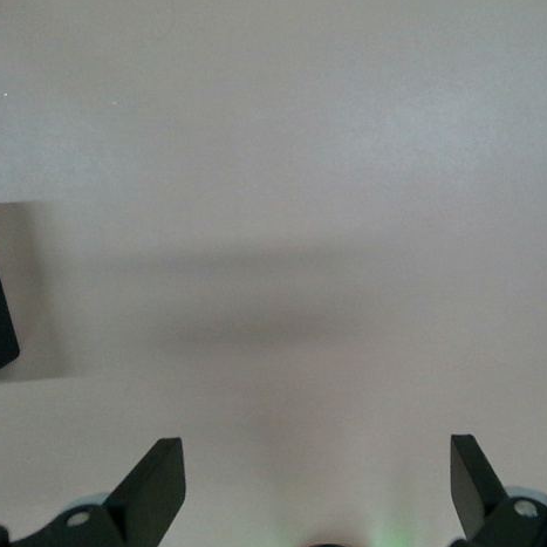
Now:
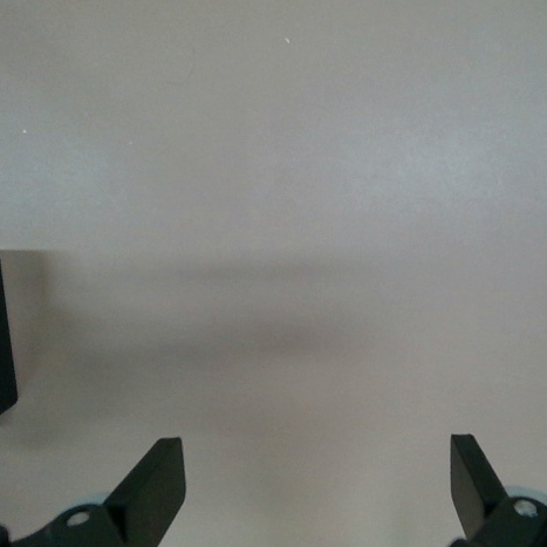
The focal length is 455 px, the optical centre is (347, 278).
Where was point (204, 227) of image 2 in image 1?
[194, 185]
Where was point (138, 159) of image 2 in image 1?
[124, 117]
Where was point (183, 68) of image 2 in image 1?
[164, 19]
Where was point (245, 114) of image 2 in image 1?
[230, 65]
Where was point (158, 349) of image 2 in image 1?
[155, 310]
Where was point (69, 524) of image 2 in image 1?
on the gripper
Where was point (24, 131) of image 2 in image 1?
[5, 91]
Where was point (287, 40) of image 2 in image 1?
out of view
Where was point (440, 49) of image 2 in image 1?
out of view
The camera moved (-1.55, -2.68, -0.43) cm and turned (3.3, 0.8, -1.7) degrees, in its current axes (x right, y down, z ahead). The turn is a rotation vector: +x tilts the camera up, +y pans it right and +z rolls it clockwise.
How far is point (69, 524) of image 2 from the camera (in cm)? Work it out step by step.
In image 1: it moves with the camera, so can't triangulate
Depth ≈ 10.4 cm
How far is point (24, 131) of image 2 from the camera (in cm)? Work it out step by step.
In image 1: (5, 91)
Lens distortion: small
Corrected for the turn = (5, 91) rotated by (-3.3, -0.8, 1.7) degrees = (8, 109)
Parallax in y = 109 − 131 = -22 px
Pixels from centre = 109 − 278 = -169 px
Depth = (focal length × move down − pixels from centre × move ahead) ÷ parallax = (455 × (-2.68) − (-169) × (-0.43)) ÷ (-22) = (-1219.4 − 72.67) ÷ (-22) = -1292.07 ÷ (-22) = 58.7 cm
